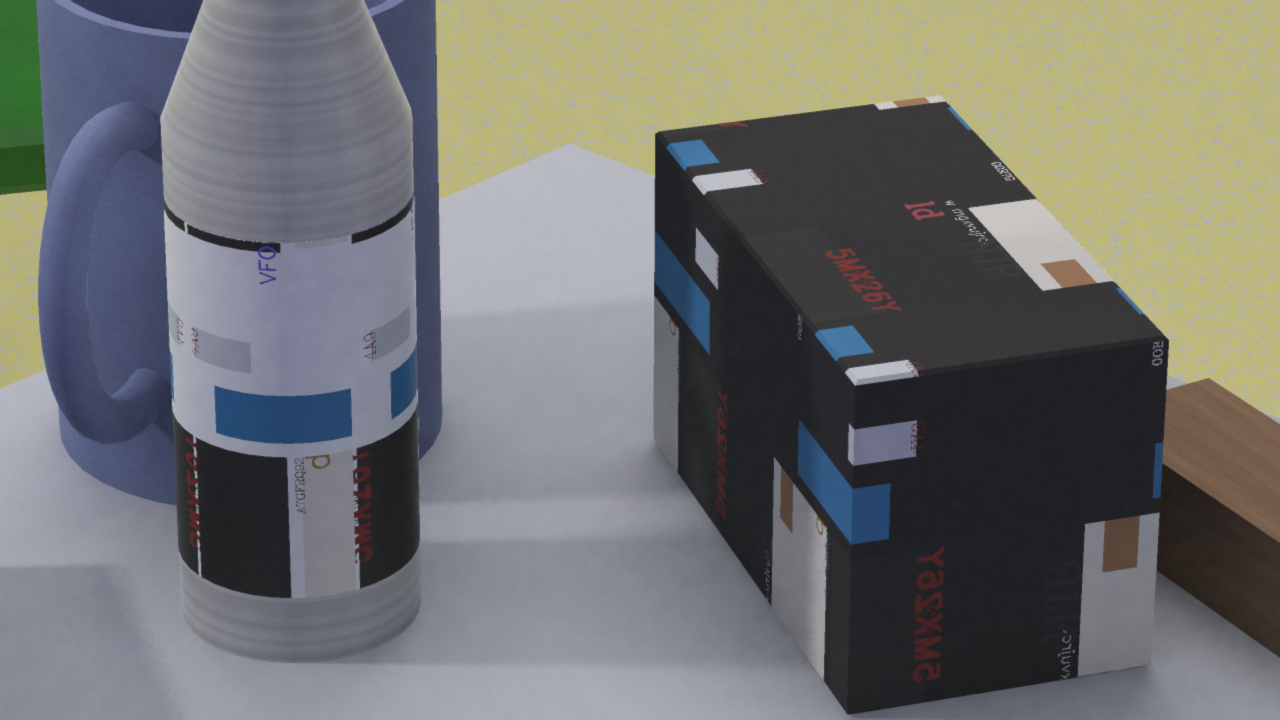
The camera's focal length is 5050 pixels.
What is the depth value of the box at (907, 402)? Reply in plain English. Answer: 0.971 m.
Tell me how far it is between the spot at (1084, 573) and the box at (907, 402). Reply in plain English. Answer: I get 0.059 m.
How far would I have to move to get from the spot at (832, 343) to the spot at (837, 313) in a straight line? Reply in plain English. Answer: Best guess: 0.013 m.
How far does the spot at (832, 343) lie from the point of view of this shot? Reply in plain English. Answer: It's 0.980 m away.
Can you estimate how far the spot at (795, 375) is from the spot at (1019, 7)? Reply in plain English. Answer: Estimated: 2.446 m.
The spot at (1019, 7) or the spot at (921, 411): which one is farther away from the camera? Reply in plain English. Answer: The spot at (1019, 7) is the more distant one.
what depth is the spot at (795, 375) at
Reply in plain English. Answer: Maybe 1.001 m.
